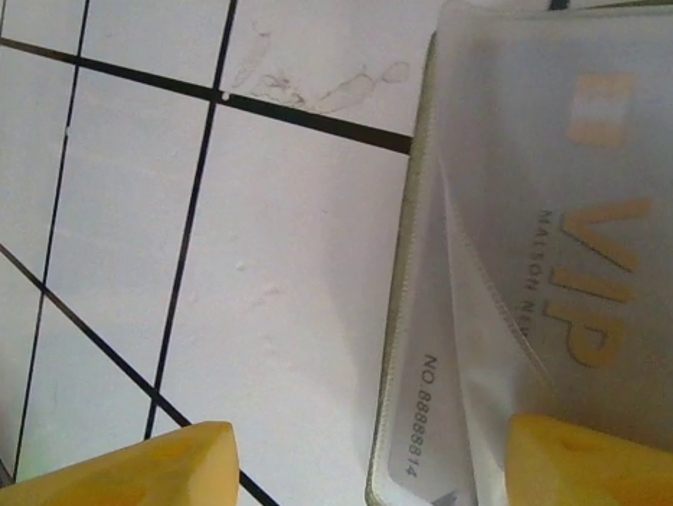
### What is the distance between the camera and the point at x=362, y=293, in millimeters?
132

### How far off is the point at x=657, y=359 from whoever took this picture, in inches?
3.1

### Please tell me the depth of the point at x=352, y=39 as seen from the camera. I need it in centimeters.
13.4

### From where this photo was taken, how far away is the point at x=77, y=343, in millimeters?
232

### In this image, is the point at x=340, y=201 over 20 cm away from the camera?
no

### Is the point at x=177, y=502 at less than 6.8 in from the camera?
yes

